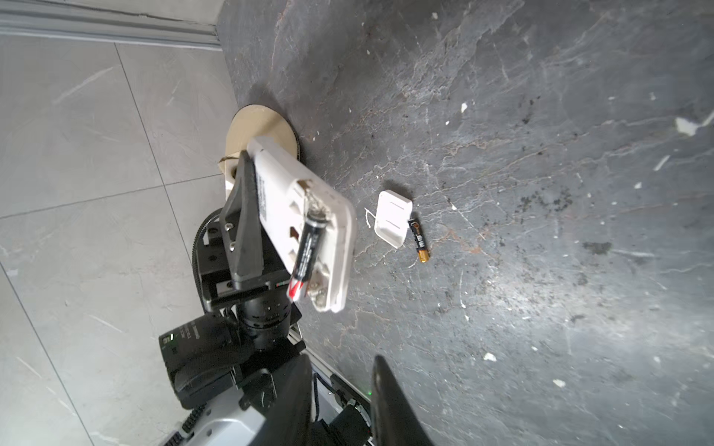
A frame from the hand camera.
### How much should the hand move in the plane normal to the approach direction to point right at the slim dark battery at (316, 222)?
The gripper should go 10mm left and 40mm up.

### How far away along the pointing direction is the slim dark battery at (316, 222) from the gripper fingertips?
The slim dark battery at (316, 222): 34mm.

